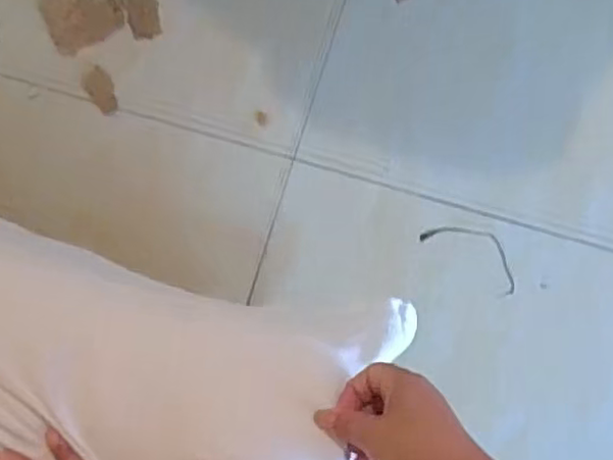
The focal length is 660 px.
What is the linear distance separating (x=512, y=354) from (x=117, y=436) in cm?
61.7

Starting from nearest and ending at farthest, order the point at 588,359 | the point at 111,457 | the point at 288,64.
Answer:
the point at 111,457 < the point at 588,359 < the point at 288,64

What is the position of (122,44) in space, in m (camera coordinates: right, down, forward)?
(-0.275, -0.279, 1.010)

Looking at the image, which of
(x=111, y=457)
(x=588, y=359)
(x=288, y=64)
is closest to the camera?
(x=111, y=457)

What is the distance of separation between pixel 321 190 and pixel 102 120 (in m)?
0.340

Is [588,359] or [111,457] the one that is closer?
[111,457]

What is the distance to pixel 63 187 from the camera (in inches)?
38.23

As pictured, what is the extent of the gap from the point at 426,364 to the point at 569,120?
0.409 m

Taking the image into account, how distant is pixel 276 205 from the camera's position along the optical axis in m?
0.972

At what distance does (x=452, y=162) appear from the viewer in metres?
0.970

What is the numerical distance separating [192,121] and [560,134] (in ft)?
1.772

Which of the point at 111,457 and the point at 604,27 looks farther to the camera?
the point at 604,27

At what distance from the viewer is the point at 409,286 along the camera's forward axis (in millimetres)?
959

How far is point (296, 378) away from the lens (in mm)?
486

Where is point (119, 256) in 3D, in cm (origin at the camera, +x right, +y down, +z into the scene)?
(-26.1, 3.7, 94.7)

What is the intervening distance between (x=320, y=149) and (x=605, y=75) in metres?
0.425

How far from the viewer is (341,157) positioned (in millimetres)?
973

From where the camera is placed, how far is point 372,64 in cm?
97.5

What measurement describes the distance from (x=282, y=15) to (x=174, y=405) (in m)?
0.689

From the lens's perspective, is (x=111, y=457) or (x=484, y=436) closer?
(x=111, y=457)

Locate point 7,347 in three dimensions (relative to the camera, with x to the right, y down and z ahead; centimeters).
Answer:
(-21.6, 8.5, 49.5)

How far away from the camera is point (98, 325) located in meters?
0.494

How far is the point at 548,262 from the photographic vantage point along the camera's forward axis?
2.989ft
